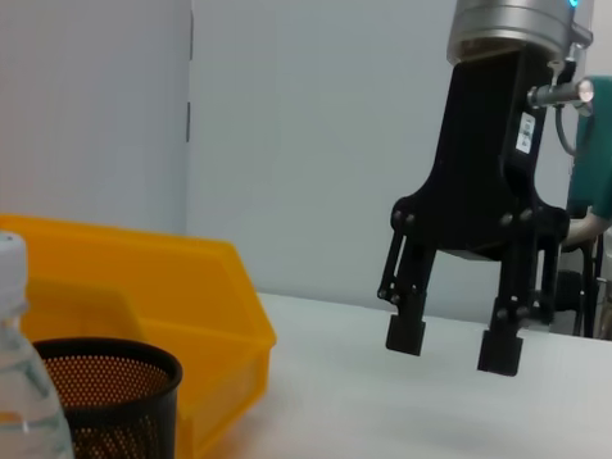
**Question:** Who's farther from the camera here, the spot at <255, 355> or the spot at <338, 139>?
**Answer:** spot at <338, 139>

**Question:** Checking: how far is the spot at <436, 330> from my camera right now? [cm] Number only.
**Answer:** 76.1

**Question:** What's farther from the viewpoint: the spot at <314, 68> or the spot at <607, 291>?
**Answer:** spot at <607, 291>

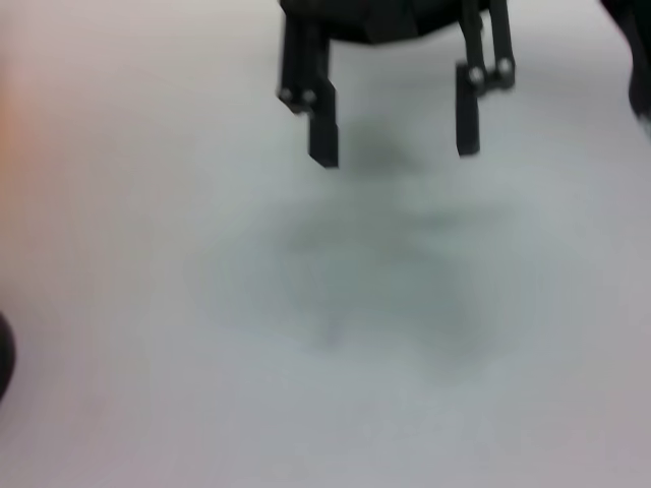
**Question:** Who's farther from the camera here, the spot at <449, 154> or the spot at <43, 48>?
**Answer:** spot at <43, 48>

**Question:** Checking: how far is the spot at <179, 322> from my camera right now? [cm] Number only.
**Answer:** 28.8

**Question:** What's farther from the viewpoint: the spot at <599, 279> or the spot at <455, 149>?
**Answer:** spot at <455, 149>

